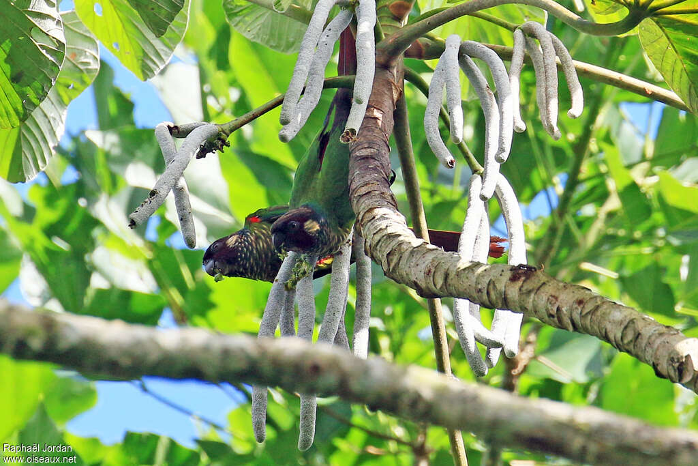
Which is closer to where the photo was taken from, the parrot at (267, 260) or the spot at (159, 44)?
parrot at (267, 260)
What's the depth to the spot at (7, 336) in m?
0.460
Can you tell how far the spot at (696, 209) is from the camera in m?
1.196
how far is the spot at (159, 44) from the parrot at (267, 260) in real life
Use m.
0.286
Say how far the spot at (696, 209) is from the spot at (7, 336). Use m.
0.898
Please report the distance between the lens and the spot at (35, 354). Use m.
0.467
